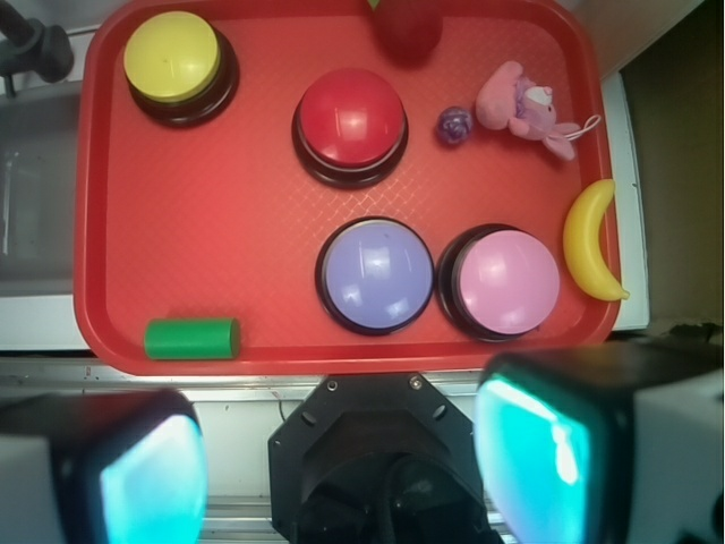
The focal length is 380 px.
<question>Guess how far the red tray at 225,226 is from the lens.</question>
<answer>286 mm</answer>
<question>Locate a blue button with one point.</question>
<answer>375,274</answer>
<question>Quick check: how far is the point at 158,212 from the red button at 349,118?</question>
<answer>161 mm</answer>
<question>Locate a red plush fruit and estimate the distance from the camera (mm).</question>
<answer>409,26, 258 mm</answer>
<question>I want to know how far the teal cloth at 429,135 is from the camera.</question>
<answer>no teal cloth visible</answer>
